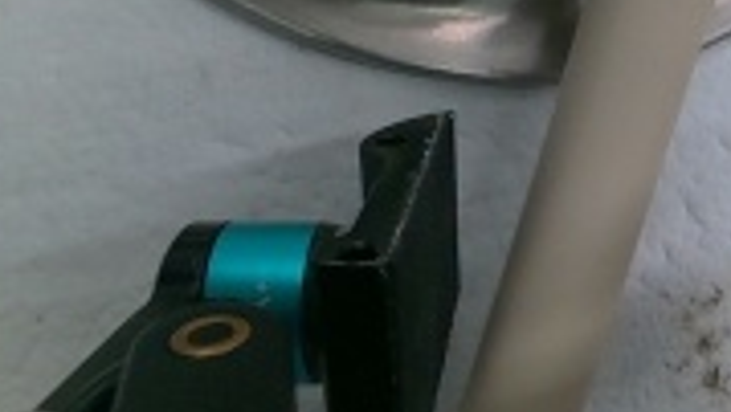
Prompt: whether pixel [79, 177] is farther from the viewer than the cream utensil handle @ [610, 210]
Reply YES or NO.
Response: YES

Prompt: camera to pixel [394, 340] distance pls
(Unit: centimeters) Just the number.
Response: 7.2

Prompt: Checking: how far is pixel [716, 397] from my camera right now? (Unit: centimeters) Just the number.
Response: 11.5

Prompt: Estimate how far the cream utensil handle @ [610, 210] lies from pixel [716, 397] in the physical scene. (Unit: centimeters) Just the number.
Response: 4.6

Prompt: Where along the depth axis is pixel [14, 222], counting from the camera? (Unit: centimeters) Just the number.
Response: 11.2

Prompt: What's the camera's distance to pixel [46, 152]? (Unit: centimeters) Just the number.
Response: 11.4

